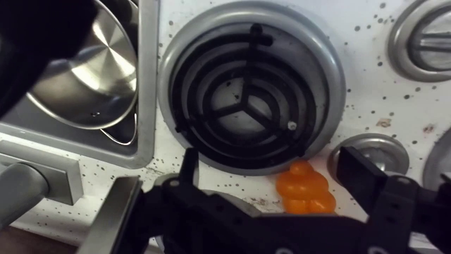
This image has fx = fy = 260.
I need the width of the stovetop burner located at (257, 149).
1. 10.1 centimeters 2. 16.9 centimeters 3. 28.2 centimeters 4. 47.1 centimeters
1
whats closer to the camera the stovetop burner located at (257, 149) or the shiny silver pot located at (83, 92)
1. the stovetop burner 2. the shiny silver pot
1
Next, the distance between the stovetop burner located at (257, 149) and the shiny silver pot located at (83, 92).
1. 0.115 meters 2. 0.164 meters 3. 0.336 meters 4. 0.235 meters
2
